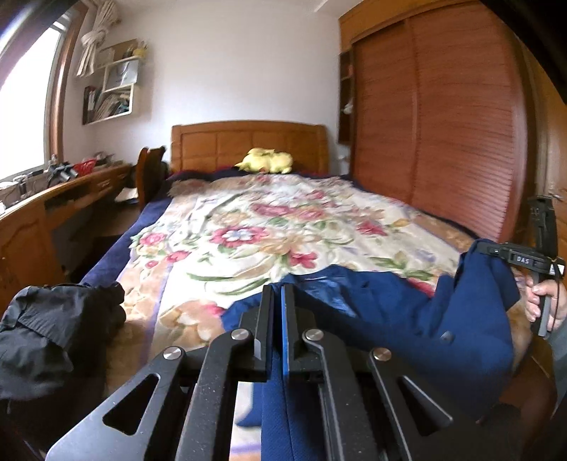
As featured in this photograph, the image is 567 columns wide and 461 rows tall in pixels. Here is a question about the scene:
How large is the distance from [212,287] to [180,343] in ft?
0.533

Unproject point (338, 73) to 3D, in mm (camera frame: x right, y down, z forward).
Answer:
(604, -1632, 1659)

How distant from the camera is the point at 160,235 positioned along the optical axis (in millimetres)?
691

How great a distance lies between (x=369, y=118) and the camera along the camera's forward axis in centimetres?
136.1

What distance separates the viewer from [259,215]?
89.8cm

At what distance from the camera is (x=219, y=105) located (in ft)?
5.104

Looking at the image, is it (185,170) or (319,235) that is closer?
(319,235)

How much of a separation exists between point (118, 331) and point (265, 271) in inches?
14.07

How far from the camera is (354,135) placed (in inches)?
61.44

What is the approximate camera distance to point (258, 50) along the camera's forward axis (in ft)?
4.660

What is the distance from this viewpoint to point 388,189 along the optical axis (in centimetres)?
127.8

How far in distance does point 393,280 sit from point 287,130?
5.450 ft

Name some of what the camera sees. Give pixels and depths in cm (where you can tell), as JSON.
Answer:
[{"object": "bed", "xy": [248, 227], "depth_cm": 77.1}, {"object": "wardrobe", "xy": [443, 124], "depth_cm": 76.0}, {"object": "wooden counter", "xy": [60, 199]}, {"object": "dark garment", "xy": [53, 326]}, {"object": "blue jacket", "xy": [397, 312]}]

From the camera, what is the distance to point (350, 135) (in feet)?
5.182

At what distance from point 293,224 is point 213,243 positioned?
319 millimetres

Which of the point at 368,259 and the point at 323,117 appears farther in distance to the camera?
the point at 323,117

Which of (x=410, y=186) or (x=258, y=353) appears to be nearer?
(x=258, y=353)

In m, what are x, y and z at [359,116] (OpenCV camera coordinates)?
(0.657, -0.984, 1.482)
